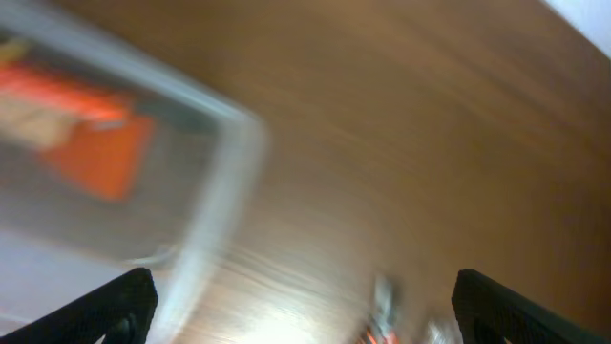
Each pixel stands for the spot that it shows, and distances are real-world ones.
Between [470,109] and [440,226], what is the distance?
0.141 metres

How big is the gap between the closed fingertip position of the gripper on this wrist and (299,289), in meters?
0.260

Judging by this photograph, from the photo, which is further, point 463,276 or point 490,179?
point 490,179

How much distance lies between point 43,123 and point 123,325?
10.14 inches

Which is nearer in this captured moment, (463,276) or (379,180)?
(463,276)

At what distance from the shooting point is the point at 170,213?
293mm

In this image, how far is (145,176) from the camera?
0.283m

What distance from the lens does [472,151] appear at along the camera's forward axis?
36.3cm

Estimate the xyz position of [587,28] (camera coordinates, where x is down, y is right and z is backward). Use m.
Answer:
(-0.171, 0.341, -0.368)

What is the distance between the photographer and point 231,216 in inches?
12.09

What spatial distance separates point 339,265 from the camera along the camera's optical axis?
13.56 inches

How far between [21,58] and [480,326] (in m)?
0.345

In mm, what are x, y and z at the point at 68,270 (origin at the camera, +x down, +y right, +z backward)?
(91, -214, -279)

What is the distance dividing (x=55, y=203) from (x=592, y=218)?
639 mm

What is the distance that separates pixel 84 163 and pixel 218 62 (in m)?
0.148

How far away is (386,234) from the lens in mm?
353

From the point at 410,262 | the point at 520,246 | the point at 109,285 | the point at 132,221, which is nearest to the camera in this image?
the point at 109,285

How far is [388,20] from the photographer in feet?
1.031

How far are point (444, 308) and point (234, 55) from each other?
384 millimetres

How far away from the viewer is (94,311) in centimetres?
6.8

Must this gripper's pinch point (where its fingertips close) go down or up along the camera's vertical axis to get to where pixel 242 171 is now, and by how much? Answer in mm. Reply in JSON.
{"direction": "up", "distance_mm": 34}

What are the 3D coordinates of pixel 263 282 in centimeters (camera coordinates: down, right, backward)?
(11.7, -4.2, -32.6)

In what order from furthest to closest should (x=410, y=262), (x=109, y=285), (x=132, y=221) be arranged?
(x=410, y=262) > (x=132, y=221) > (x=109, y=285)

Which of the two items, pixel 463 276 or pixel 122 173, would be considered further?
pixel 122 173

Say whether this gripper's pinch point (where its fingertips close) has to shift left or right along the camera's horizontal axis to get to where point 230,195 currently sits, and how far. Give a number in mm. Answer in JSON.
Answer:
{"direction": "left", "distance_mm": 71}

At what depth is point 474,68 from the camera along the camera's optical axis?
0.346 m

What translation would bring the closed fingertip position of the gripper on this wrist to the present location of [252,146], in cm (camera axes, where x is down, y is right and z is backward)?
(-5.8, -4.9, -20.7)
